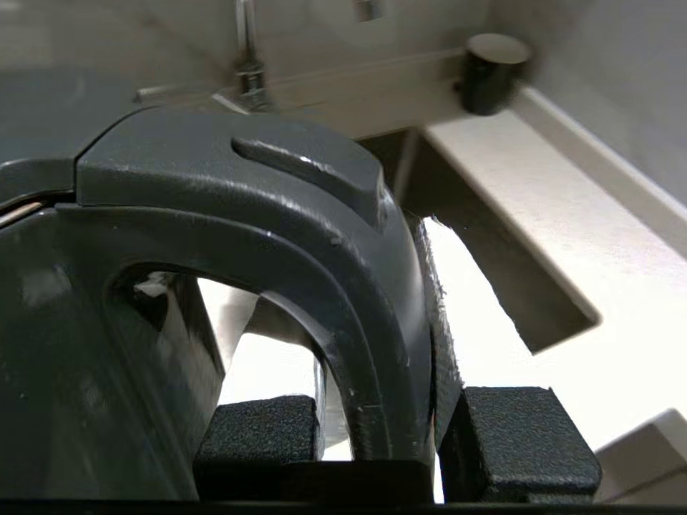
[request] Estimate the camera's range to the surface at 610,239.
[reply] Roughly 605 mm from the viewpoint.
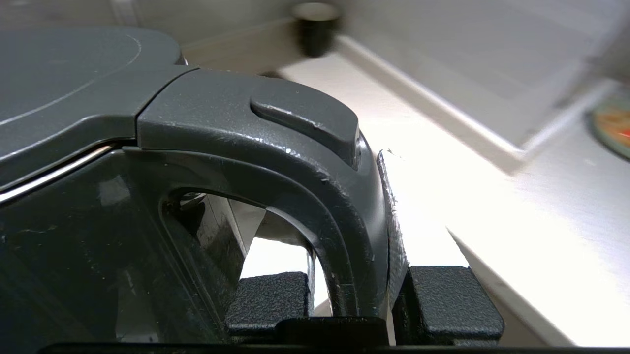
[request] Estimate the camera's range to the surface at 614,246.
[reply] Roughly 485 mm from the viewpoint.
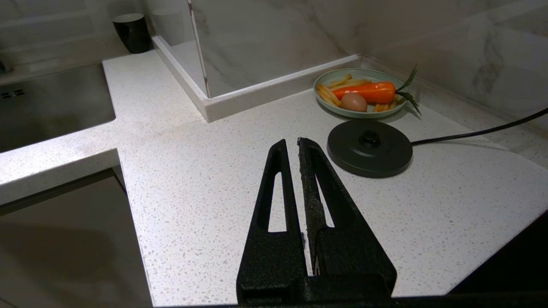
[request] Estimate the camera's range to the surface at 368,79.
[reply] Roughly 646 mm from the viewpoint.
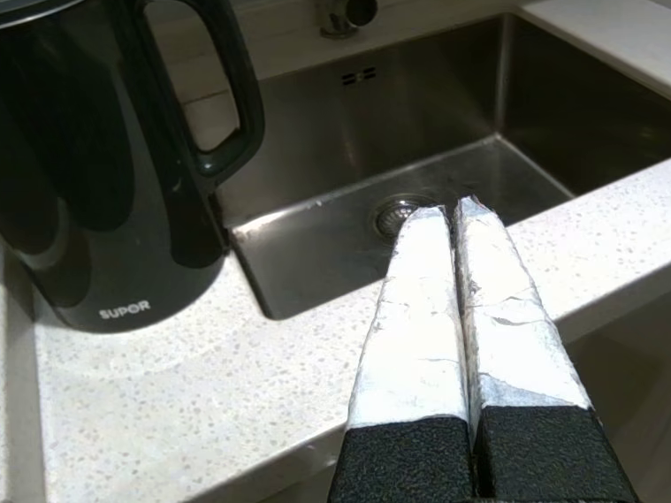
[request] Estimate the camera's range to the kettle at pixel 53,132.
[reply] Roughly 335 mm from the viewpoint.
